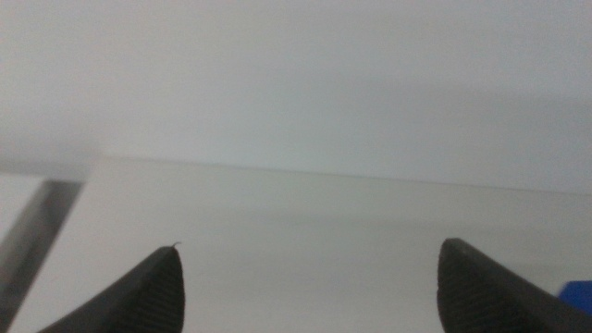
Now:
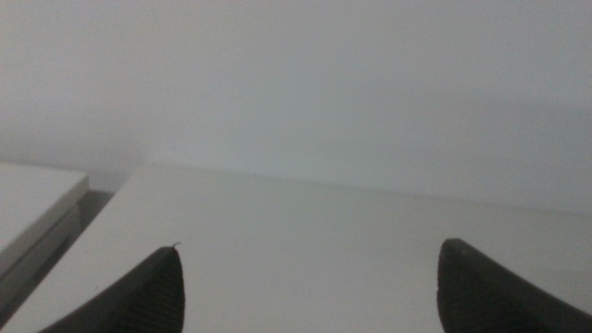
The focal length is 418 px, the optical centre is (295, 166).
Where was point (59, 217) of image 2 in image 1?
[16, 235]
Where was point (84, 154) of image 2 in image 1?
[32, 151]
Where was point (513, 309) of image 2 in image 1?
on the gripper
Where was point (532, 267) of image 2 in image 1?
hidden
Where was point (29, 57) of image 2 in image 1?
out of view
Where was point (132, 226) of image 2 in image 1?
[90, 248]
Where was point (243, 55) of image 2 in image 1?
[188, 53]
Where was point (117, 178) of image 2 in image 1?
[70, 172]
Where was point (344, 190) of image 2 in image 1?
[302, 175]
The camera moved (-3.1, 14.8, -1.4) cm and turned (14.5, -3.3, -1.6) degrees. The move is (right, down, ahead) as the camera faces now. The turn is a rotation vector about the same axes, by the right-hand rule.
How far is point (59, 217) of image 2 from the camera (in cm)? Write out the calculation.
Same point in image 1: (16, 235)
Lens distortion: small
Without the rotation = (16, 235) rotated by (-14.5, 3.3, 1.6) degrees = (27, 338)
Disparity in y = 338 - 217 = 121 px
Pixels from centre = 338 - 166 = 172 px
Depth = (focal length * move down - pixels from centre * move ahead) / disparity = (418 * 14.8 - 172 * (-1.4)) / 121 = (6186.4 - (-240.8)) / 121 = 6427.2 / 121 = 53.1 cm
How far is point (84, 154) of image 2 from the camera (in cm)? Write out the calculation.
Same point in image 1: (32, 151)
Lens distortion: small
Without the rotation = (32, 151) rotated by (-14.5, 3.3, 1.6) degrees = (59, 250)
Disparity in y = 250 - 154 = 96 px
Pixels from centre = 250 - 166 = 84 px
Depth = (focal length * move down - pixels from centre * move ahead) / disparity = (418 * 14.8 - 84 * (-1.4)) / 96 = (6186.4 - (-117.6)) / 96 = 6304 / 96 = 65.7 cm
